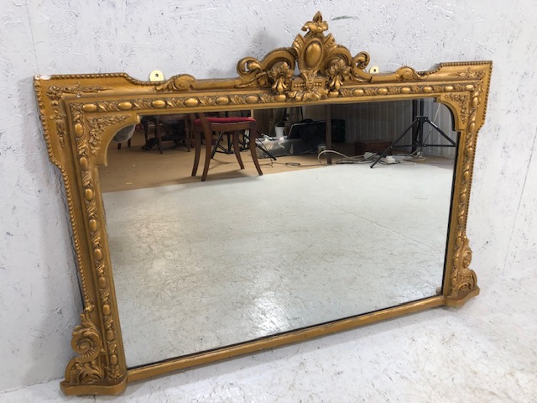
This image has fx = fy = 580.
Which is the bigger of the two objects in reality, the mirror glass at [275, 222] or the carved scroll foot at [91, 363]? Reply in plain English. Answer: The mirror glass is larger.
Depth to the carved scroll foot at [91, 363], please. Answer in m. No need to be exact. Reply in plain English. Answer: I'd estimate 1.6 m.
Compute the depth of the ornate gold mirror at [257, 221] in camera coordinates. Answer in m. No need to be exact. Reply in plain English. Answer: I'd say 1.8 m.
Estimate the distance between the camera and the mirror glass at [275, 222]. Answer in m. No need to be exact. Reply in plain English. Answer: It's 1.8 m away.
In this image, is the carved scroll foot at [91, 363] narrower than 0.08 m? Answer yes or no. Answer: no
